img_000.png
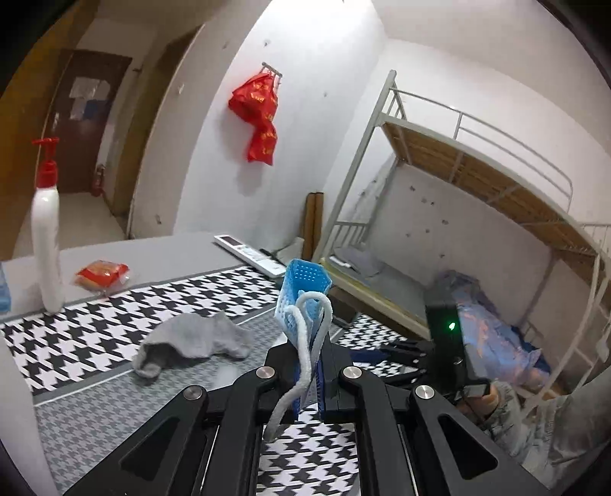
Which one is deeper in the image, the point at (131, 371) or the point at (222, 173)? the point at (222, 173)
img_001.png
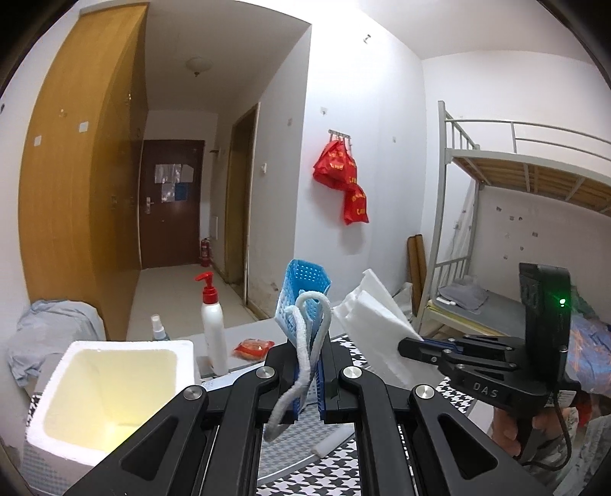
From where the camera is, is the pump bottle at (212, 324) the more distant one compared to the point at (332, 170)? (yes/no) no
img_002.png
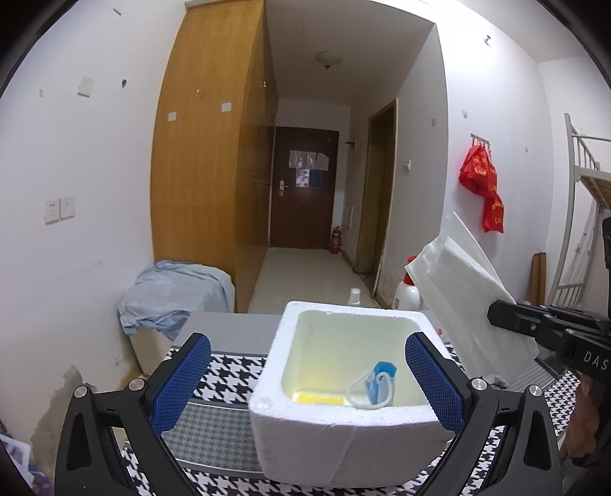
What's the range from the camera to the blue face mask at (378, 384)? 0.6 feet
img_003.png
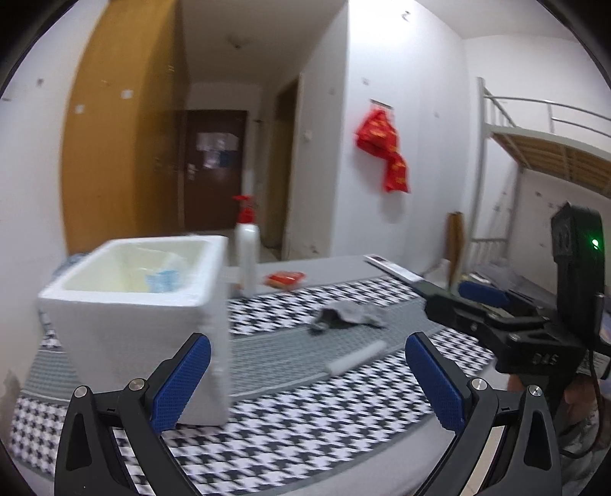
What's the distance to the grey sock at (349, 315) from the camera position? 1.3 feet
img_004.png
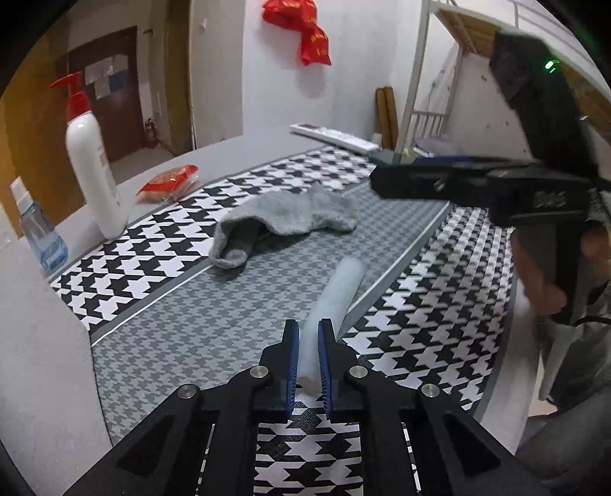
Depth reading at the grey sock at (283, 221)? 0.7 feet
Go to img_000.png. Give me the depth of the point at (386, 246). 7.3 feet
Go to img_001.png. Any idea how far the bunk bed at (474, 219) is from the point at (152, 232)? 13.9 feet
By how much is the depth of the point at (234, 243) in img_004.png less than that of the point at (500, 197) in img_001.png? 4.6 feet
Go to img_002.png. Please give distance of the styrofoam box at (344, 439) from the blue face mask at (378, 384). 0.2 feet
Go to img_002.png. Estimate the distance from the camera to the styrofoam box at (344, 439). 0.4 feet
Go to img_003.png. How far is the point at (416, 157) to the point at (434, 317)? 6.3 feet
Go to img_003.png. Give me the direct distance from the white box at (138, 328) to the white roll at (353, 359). 0.9 feet
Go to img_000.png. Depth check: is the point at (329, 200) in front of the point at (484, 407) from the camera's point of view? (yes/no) no
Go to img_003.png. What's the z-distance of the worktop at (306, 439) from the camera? 0.6 feet
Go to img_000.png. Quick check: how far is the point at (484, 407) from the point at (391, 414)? 0.6 feet
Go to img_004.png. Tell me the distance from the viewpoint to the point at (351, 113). 5.4 feet
